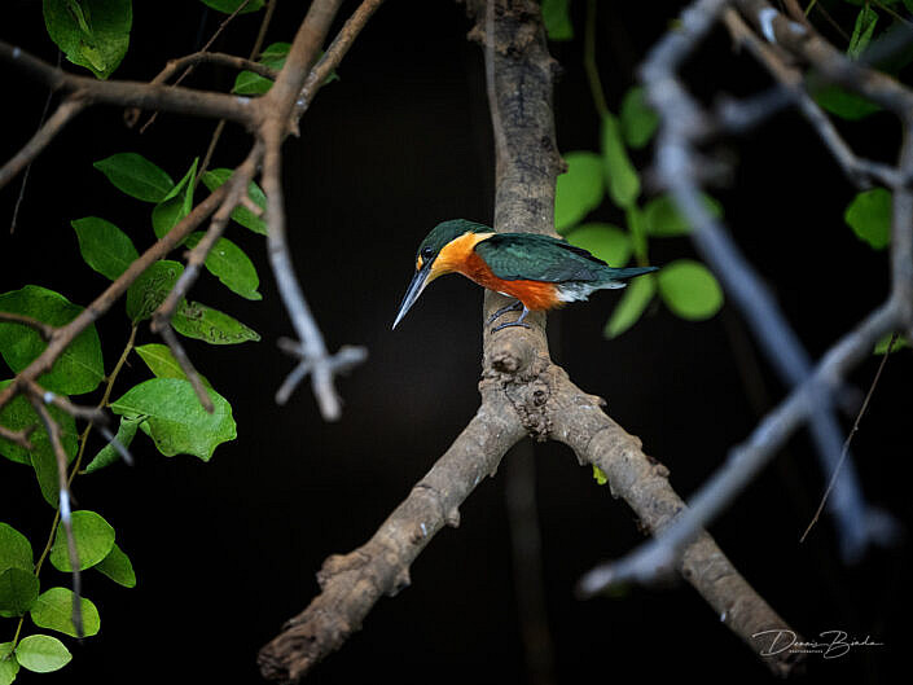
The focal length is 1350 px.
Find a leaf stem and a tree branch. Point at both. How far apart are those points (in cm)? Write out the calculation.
Leaf stem: pixel (78, 461), depth ≈ 59.6 cm
Tree branch: pixel (391, 545), depth ≈ 53.1 cm
Difference across the image ≈ 14.4 cm
Depth difference = 59.6 - 53.1 = 6.5 cm
Distance = √(difference across the image² + depth difference²) = √(14.4² + 6.5²) = 15.8 cm
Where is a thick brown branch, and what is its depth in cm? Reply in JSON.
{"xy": [659, 513], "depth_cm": 55.7}
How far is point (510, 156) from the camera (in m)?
0.763
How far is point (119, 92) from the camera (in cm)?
48.8
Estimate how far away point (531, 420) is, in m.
0.636
